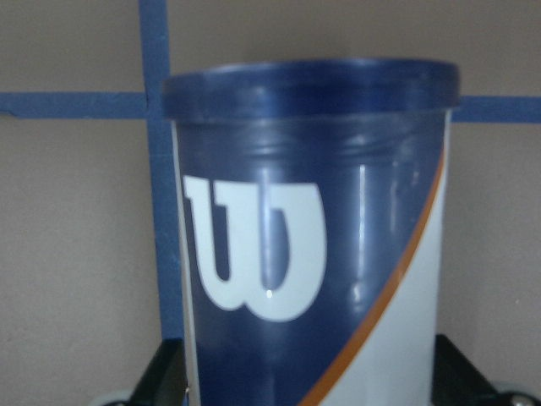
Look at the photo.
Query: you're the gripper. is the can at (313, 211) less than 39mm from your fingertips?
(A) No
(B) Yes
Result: (A) No
